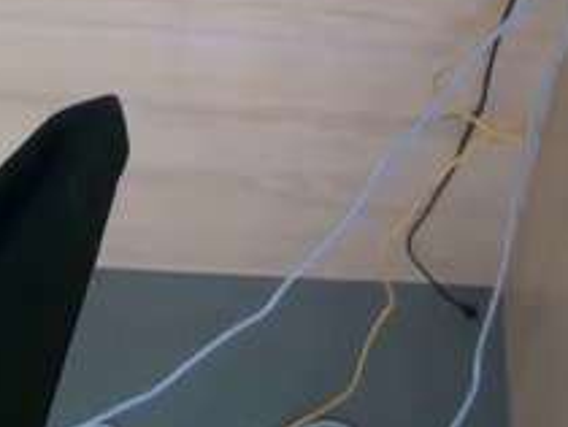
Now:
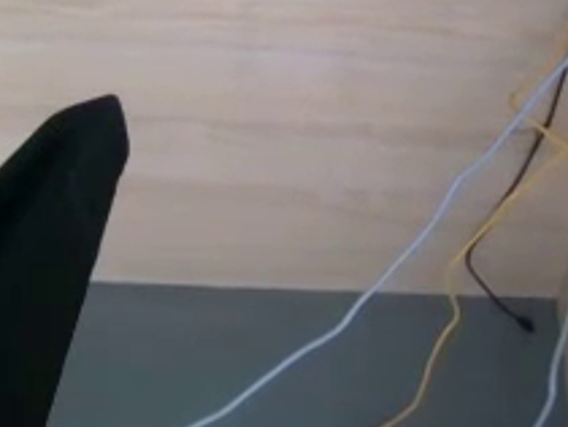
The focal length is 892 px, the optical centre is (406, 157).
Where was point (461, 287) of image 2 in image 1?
[399, 274]
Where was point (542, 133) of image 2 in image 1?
[472, 119]
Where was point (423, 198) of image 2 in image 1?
[360, 183]
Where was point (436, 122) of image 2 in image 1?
[369, 107]
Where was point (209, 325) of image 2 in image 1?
[151, 308]
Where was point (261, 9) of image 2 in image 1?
out of view
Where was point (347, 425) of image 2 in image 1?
[283, 408]
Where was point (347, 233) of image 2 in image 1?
[288, 218]
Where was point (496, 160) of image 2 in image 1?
[430, 146]
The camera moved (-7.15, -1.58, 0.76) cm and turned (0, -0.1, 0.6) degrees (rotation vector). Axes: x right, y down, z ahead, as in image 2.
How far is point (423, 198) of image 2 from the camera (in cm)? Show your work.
Match in image 1: (360, 183)
Lens distortion: small
With the camera's turn undone = (360, 183) rotated by (0, 0.1, -0.6) degrees = (362, 183)
Disparity in x = 362 - 423 = -61 px
Pixels from centre = 362 - 406 = -44 px
Depth = (focal length · move right - pixels from centre · move ahead) / disparity = (892 · (-7.15) - (-44) · 0.76) / (-61) = (-6377.8 - (-33.44)) / (-61) = -6344.36 / (-61) = 104.0 cm
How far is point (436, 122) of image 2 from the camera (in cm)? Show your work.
Match in image 1: (369, 107)
Lens distortion: small
With the camera's turn undone = (369, 107) rotated by (0, 0.1, -0.6) degrees = (370, 107)
Disparity in x = 370 - 436 = -66 px
Pixels from centre = 370 - 406 = -36 px
Depth = (focal length · move right - pixels from centre · move ahead) / disparity = (892 · (-7.15) - (-36) · 0.76) / (-66) = (-6377.8 - (-27.36)) / (-66) = -6350.44 / (-66) = 96.2 cm
